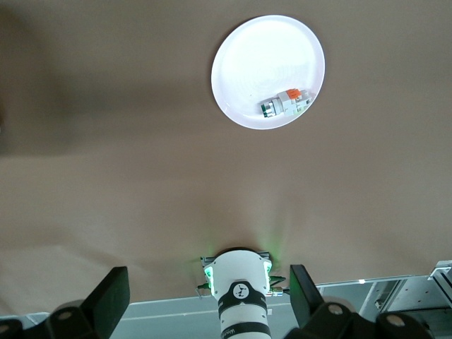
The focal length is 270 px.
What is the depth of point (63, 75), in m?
0.436
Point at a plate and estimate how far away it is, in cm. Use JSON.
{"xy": [272, 56], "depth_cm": 43.7}
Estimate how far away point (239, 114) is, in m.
0.492
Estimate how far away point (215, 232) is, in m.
0.688
